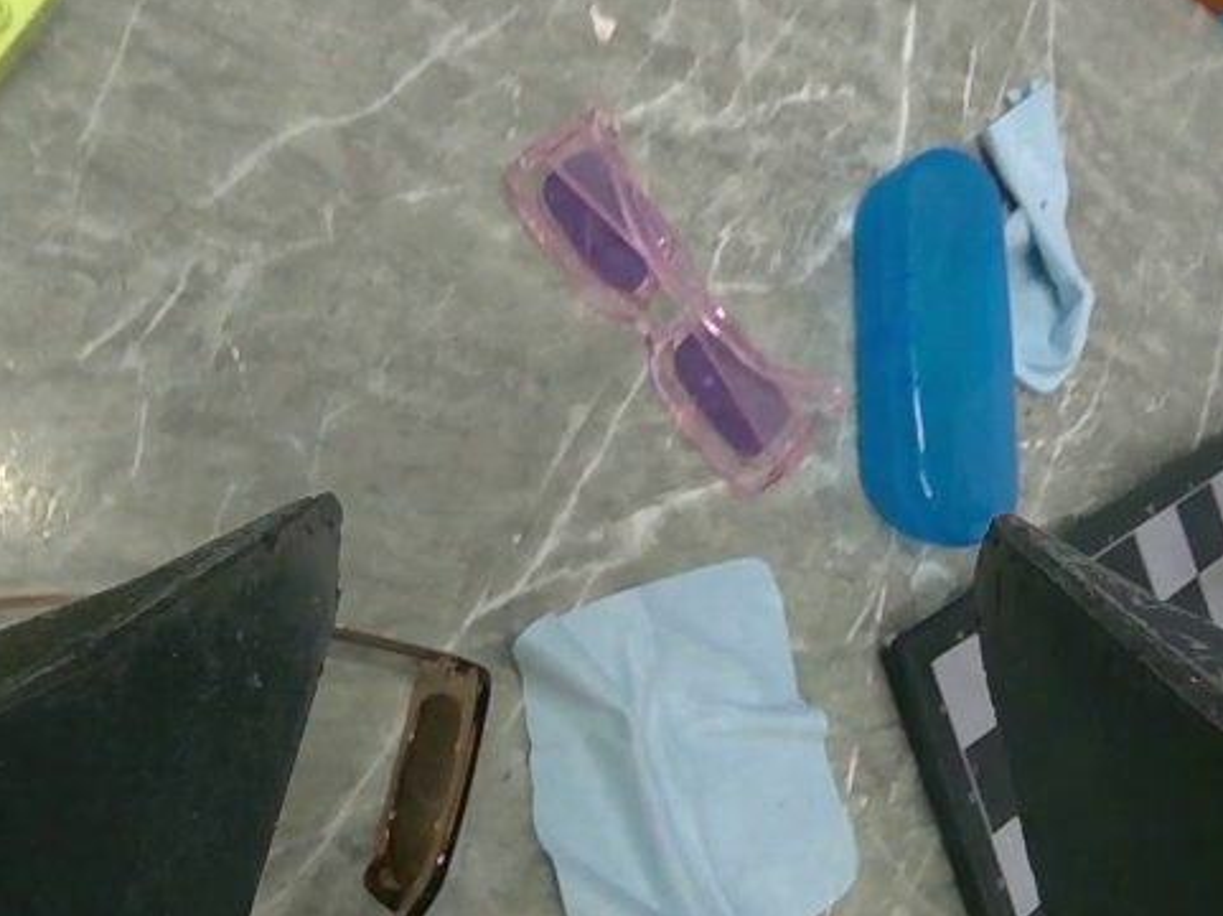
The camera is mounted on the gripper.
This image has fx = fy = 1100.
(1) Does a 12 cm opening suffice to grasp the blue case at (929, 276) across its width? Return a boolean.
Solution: True
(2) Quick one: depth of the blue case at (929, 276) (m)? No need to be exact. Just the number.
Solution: 0.43
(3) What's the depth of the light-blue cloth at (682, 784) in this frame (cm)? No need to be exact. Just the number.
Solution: 37
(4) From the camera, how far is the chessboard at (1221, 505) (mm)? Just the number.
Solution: 538
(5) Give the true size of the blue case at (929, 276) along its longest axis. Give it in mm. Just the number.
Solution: 154
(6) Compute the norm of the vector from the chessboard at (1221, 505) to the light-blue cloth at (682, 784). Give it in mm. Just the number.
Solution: 323
